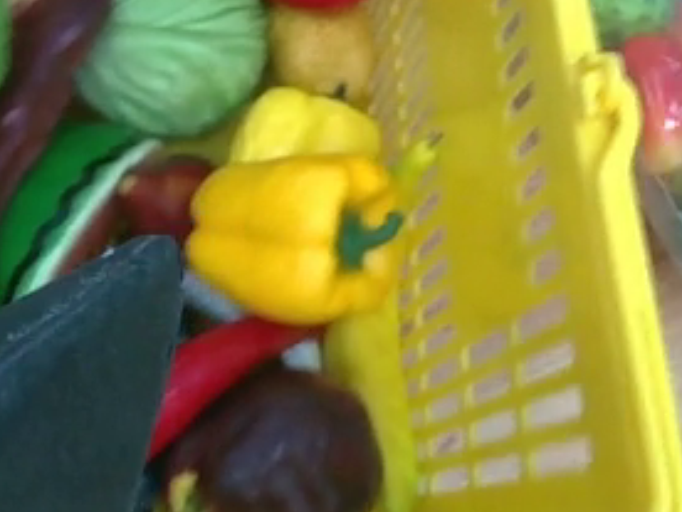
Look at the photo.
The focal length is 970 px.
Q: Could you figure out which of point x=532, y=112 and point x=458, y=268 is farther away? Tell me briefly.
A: Farther: point x=458, y=268
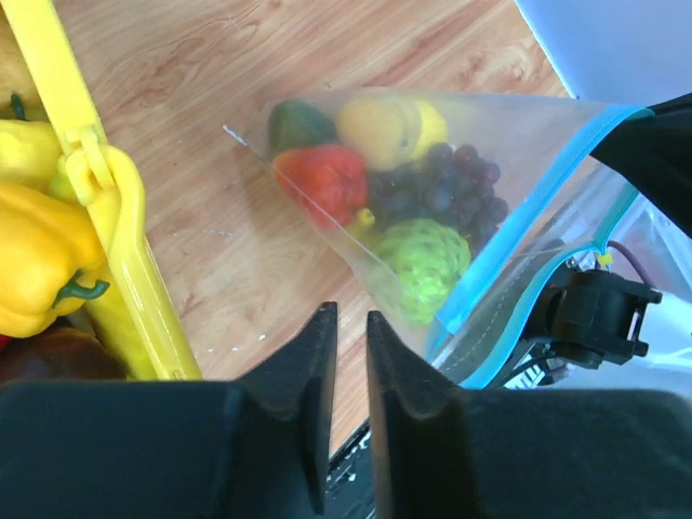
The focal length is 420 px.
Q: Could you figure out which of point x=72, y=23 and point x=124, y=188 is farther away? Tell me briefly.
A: Farther: point x=72, y=23
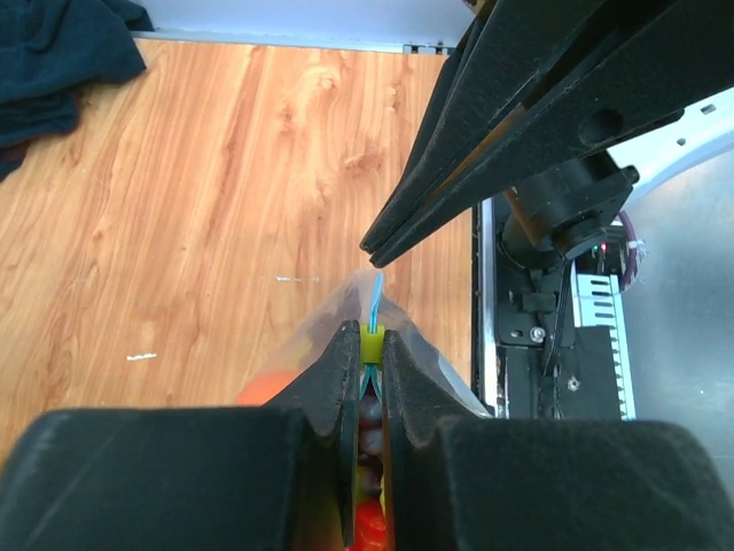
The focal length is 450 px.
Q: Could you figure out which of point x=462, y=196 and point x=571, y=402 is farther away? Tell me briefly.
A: Farther: point x=571, y=402
